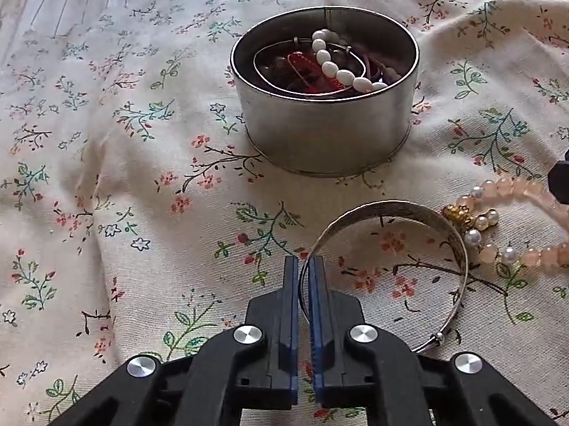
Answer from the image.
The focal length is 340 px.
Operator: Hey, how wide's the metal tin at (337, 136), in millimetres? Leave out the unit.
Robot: 84
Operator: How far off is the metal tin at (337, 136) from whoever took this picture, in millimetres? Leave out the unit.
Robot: 153
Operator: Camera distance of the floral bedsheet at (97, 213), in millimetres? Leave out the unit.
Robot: 171
